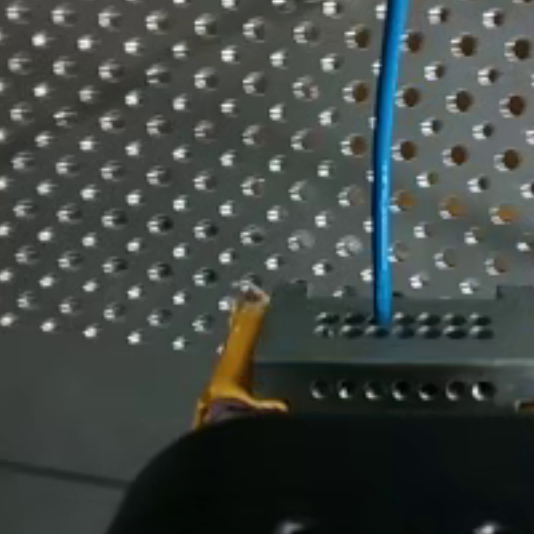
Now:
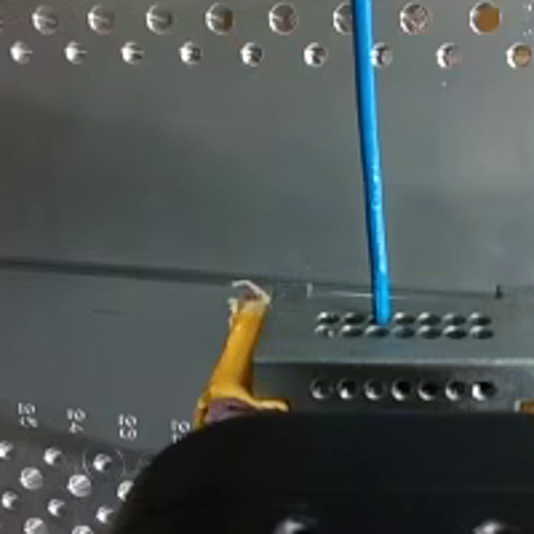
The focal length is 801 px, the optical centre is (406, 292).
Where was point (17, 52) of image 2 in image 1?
[5, 320]
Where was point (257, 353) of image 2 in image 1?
on the gripper
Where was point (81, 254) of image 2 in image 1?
[44, 467]
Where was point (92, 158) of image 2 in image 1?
[57, 401]
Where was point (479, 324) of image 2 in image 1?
on the gripper
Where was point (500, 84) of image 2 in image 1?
hidden
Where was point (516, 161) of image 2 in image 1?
hidden
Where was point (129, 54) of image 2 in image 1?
[91, 333]
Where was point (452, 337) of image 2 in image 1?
on the gripper
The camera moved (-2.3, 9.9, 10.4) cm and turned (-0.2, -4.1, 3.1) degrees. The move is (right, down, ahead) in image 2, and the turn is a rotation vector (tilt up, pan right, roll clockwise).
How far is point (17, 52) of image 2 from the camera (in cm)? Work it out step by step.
In image 1: (5, 320)
Lens distortion: small
Without the rotation = (5, 320) rotated by (0.2, 4.1, -3.1) degrees = (76, 336)
Disparity in y = 336 − 52 = 284 px
Pixels from centre = 336 − 292 = 44 px
Depth = (focal length × move down − pixels from centre × move ahead) / disparity = (801 × 9.9 − 44 × 10.4) / 284 = (7929.9 − 457.6) / 284 = 7472.3 / 284 = 26.3 cm
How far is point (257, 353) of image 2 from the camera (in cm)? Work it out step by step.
In image 1: it moves with the camera, so can't triangulate
Depth ≈ 11.4 cm
